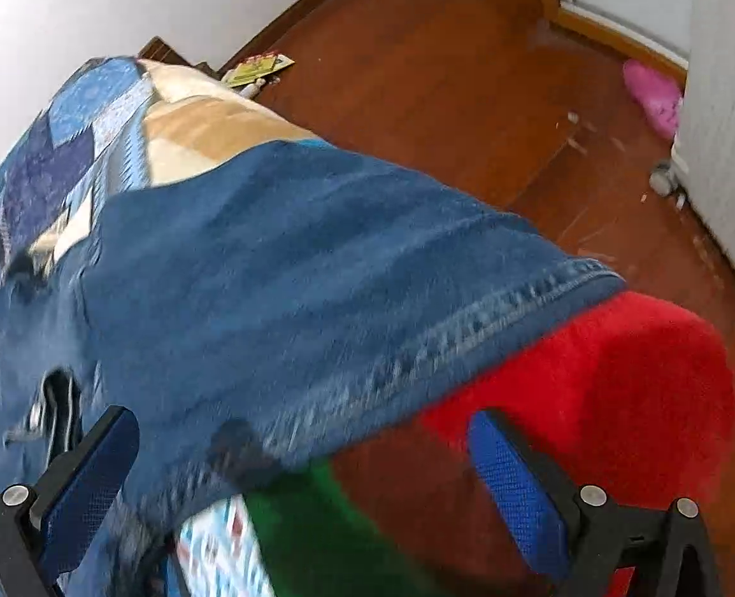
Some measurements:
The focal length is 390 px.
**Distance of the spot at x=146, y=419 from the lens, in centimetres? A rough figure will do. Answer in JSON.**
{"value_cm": 14}

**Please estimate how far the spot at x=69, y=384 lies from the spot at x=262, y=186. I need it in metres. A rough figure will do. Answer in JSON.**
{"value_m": 0.17}

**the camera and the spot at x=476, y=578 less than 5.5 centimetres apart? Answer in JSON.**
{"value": false}

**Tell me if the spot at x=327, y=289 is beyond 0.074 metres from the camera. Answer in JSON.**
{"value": true}

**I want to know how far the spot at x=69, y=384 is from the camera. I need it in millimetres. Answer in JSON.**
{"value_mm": 188}

